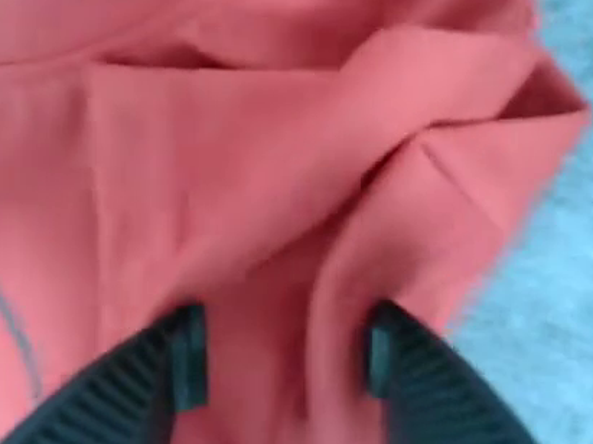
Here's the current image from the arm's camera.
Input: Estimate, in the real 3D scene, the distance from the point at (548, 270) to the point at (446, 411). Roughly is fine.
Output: Somewhere around 0.06 m.
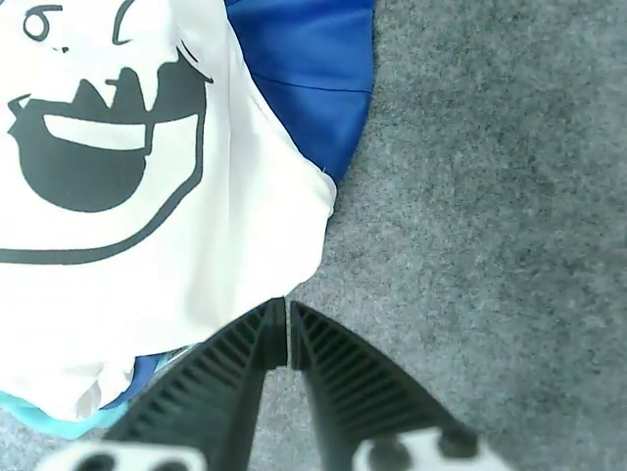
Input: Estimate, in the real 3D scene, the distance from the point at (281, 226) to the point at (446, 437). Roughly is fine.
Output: Somewhere around 0.13 m.
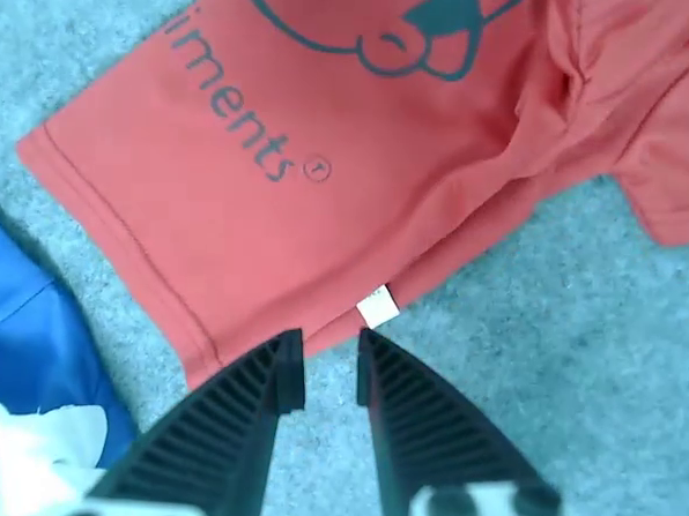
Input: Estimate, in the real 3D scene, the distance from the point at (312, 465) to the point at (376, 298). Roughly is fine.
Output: Somewhere around 0.09 m.
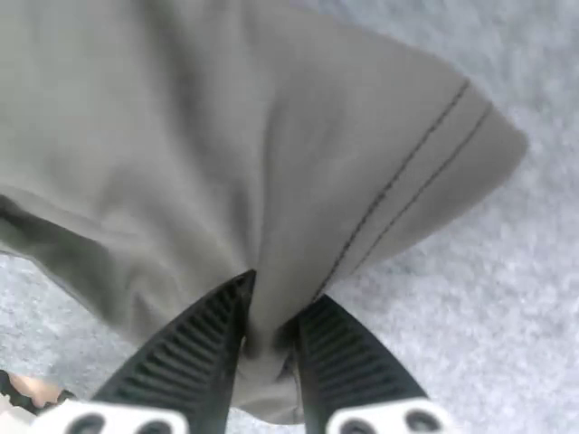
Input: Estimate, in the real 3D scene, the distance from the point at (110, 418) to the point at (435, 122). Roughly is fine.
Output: Somewhere around 0.12 m.
